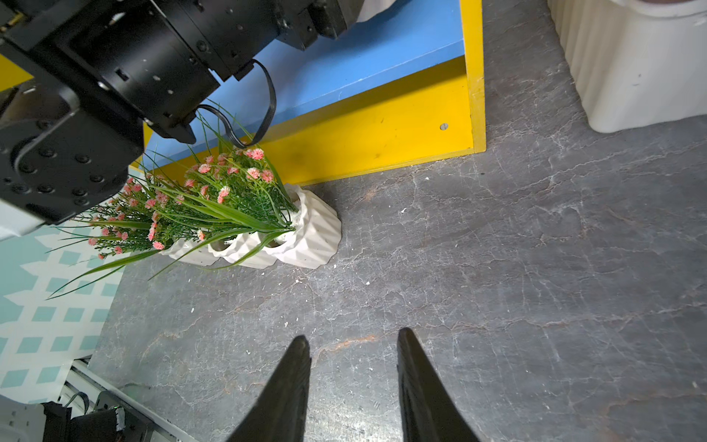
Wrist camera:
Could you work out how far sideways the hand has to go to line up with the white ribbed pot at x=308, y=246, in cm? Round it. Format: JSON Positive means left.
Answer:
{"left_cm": 5}
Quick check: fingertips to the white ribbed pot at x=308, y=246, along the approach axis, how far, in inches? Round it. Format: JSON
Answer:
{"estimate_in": 7}
